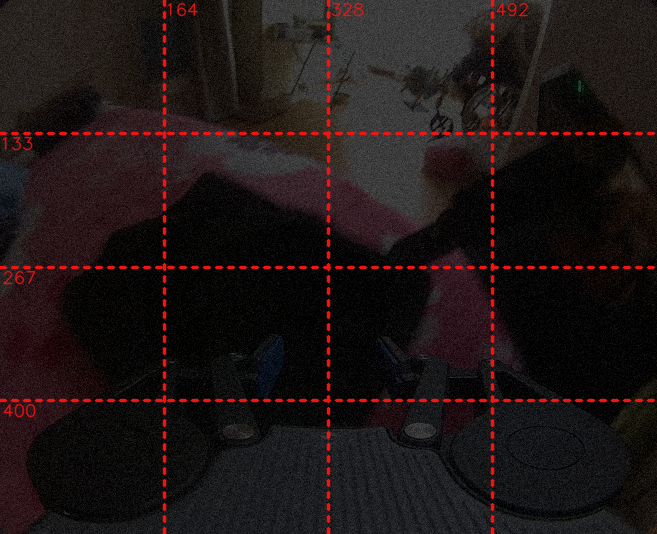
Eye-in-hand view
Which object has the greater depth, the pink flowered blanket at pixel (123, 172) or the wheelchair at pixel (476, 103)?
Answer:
The wheelchair.
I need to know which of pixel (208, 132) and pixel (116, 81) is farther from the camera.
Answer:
Pixel (116, 81).
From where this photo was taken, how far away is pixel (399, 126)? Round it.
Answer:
1.64 metres.
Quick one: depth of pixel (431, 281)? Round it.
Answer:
0.29 metres.
